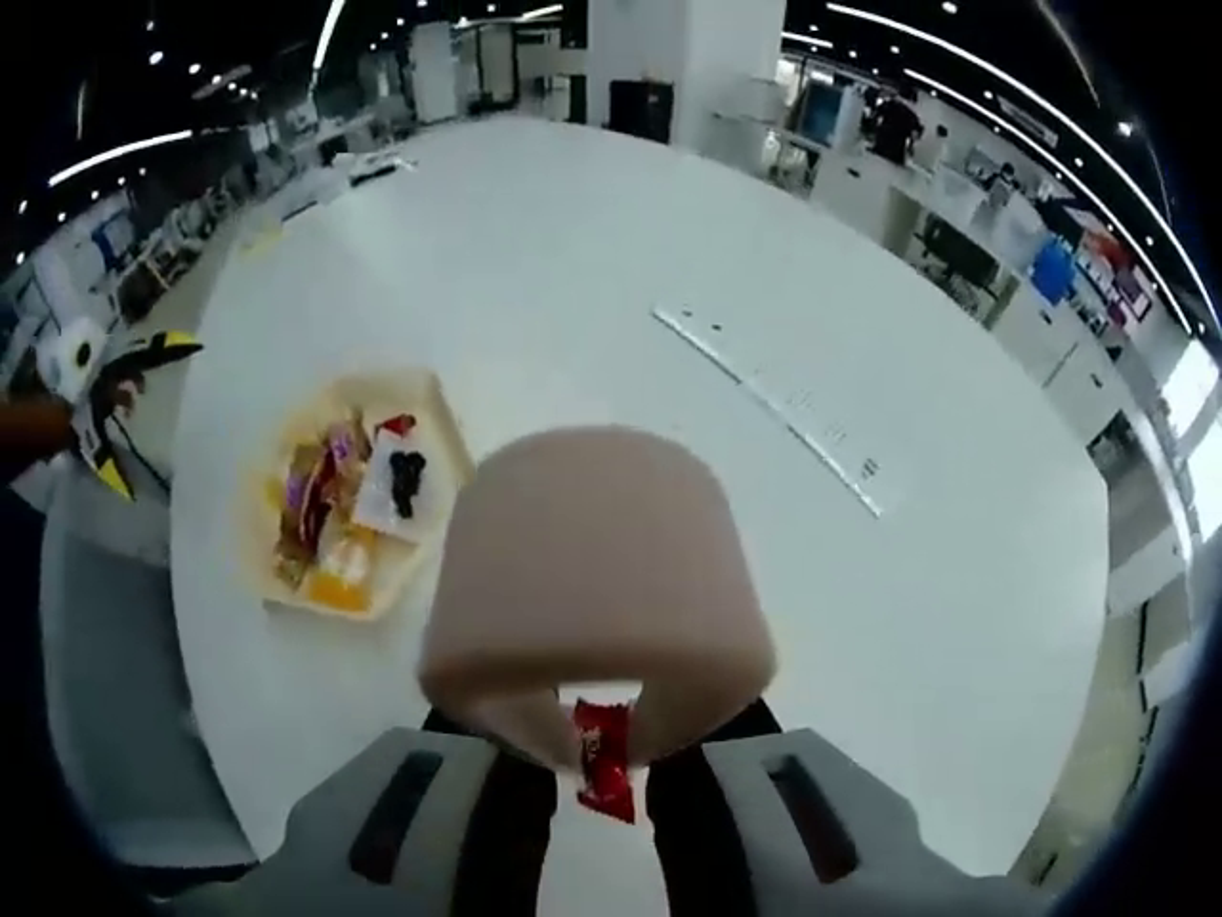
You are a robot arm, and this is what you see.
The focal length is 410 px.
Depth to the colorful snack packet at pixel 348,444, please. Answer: 25.2 centimetres
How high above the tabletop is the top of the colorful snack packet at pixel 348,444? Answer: 4.2 centimetres
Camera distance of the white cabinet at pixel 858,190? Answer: 139.7 centimetres
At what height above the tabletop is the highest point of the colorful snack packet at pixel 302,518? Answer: 4.3 centimetres
